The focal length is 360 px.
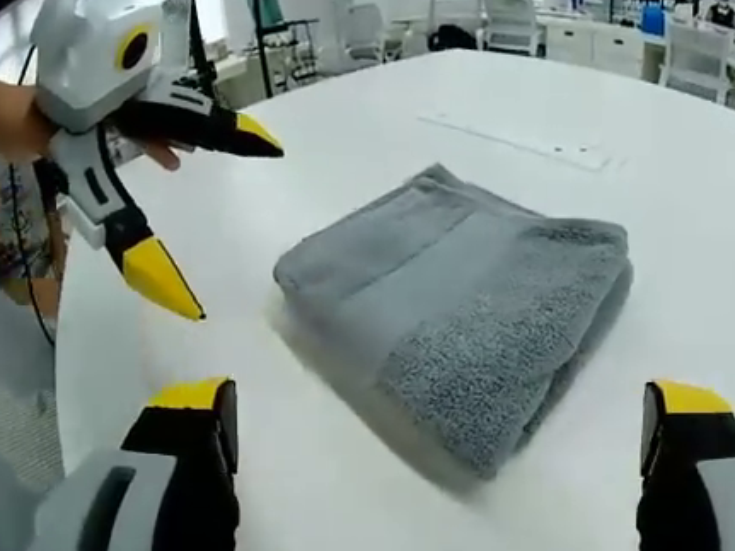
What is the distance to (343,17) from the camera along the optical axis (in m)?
3.079

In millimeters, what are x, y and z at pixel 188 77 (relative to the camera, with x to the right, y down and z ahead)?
(-459, -452, 703)

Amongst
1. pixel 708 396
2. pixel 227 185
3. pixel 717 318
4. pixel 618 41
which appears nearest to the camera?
pixel 708 396

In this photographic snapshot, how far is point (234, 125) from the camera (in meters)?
0.225

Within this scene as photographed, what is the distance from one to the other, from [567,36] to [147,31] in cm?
291.6

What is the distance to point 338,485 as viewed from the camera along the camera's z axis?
0.164 metres

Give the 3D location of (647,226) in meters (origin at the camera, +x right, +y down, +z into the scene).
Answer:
(0.251, -0.038, 0.252)

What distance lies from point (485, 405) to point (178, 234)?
37.6cm

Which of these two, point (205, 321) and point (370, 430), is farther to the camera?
point (205, 321)

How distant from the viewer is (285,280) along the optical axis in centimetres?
22.9

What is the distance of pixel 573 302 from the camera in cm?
16.1

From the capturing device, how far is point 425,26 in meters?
2.913

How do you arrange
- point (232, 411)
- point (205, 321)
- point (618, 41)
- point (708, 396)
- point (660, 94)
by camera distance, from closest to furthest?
point (708, 396), point (232, 411), point (205, 321), point (660, 94), point (618, 41)

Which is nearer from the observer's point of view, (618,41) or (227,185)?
(227,185)

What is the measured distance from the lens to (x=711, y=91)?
48.77 inches

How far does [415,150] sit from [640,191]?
0.906 feet

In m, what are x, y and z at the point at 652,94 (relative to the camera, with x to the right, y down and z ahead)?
(0.619, -0.388, 0.533)

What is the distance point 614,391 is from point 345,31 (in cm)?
395.8

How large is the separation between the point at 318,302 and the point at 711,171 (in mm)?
496

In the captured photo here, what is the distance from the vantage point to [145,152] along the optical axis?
0.219 m

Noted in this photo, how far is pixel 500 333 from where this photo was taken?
16.3 centimetres

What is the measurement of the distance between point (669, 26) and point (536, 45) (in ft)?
3.674

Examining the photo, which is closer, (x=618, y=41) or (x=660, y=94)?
(x=660, y=94)
